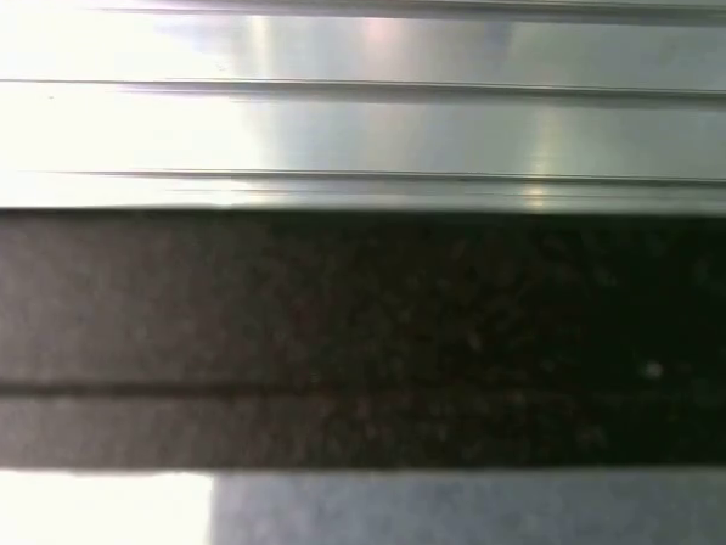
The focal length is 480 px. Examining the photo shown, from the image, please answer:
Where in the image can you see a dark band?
[369,338]

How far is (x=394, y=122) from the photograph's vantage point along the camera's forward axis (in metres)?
0.209

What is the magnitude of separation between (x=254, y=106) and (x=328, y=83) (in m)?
0.034

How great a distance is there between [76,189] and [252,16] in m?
0.108

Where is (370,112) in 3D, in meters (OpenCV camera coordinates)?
(0.003, -0.070, 0.209)

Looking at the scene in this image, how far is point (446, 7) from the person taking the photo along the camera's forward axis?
21.2cm

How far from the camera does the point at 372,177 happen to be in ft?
0.679

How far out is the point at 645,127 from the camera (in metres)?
0.209

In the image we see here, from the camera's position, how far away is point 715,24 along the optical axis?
212mm

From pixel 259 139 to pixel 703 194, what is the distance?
0.636 feet

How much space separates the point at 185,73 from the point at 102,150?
49mm

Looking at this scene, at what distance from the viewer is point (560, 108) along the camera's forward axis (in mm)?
209

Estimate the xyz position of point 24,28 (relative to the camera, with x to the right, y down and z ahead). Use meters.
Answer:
(-0.148, -0.107, 0.210)

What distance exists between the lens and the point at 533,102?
0.688 feet

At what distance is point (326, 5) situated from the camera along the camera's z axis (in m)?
0.211
